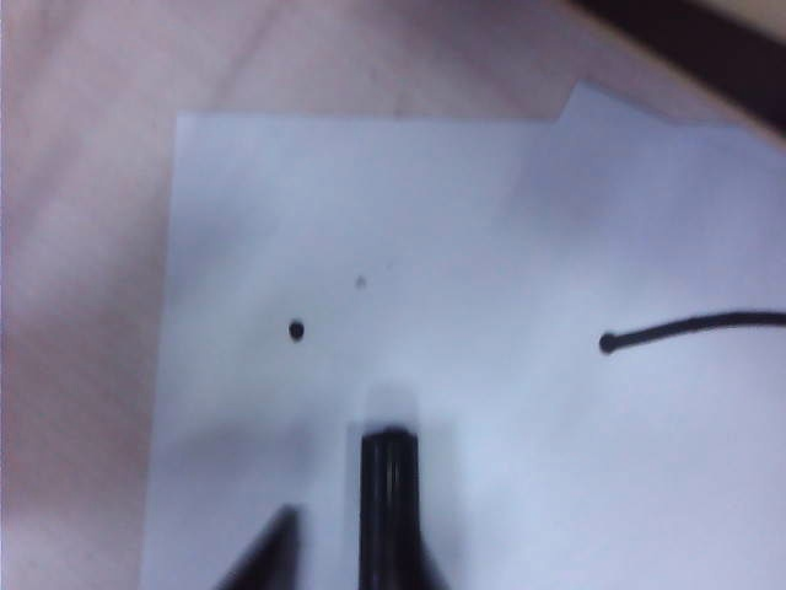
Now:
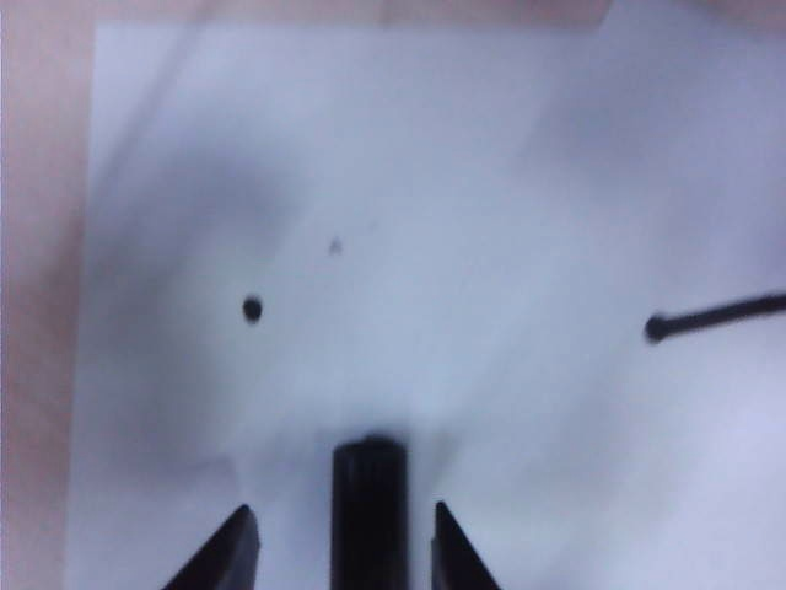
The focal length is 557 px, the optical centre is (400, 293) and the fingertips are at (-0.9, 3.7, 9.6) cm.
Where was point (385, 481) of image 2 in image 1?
[403, 460]
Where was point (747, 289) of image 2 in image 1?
[678, 312]
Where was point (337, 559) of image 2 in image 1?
[365, 530]
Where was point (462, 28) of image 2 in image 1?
[454, 121]
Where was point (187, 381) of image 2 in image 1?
[245, 387]
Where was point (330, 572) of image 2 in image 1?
[360, 540]
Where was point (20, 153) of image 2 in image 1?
[115, 210]
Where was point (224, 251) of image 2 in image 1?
[274, 285]
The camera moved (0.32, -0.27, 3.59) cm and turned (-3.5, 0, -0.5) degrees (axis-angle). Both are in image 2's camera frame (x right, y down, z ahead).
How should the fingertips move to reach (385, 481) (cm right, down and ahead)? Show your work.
Same point in image 1: (403, 460)
Lens distortion: small
Corrected for the turn = (403, 460) rotated by (3.5, 0, 0.5) degrees = (402, 424)
Shift in y = 424 − 481 = -57 px
Pixels from centre = 424 − 293 = 131 px
Depth = (focal length × move down − pixels from centre × move ahead) ÷ shift = (557 × (-0.27) − 131 × 3.59) ÷ (-57) = (-150.39 − 470.29) ÷ (-57) = -620.68 ÷ (-57) = 10.9 cm
Right of the camera = (x − centre x) × depth ÷ focal length = (385 − 400) × 10.9 ÷ 557 = -0.3 cm
Down from the camera = (y − centre y) × depth ÷ focal length = (481 − 293) × 10.9 ÷ 557 = 3.7 cm
From the fingertips = (right, down, depth) − fingertips = (-0.3, 3.7, 10.9) − (-0.9, 3.7, 9.6) = (0.6, 0.0, 1.3) cm
Between the fingers? maybe
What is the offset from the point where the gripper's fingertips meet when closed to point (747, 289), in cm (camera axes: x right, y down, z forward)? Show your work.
Same point in image 1: (678, 312)
Lens distortion: small
Corrected for the turn = (678, 312) rotated by (3.5, 0, 0.5) degrees = (678, 280)
Shift in x = 678 − 747 = -69 px
Pixels from centre = 678 − 400 = 278 px
Depth = (focal length × move right − pixels from centre × move ahead) ÷ shift = (557 × 0.32 − 278 × 3.59) ÷ (-69) = (178.24 − 998.02) ÷ (-69) = -819.78 ÷ (-69) = 11.9 cm
Right of the camera = (x − centre x) × depth ÷ focal length = (747 − 400) × 11.9 ÷ 557 = 7.4 cm
Down from the camera = (y − centre y) × depth ÷ focal length = (289 − 293) × 11.9 ÷ 557 = -0.1 cm
From the fingertips = (right, down, depth) − fingertips = (7.4, -0.1, 11.9) − (-0.9, 3.7, 9.6) = (8.3, -3.8, 2.3) cm
Between the fingers? no
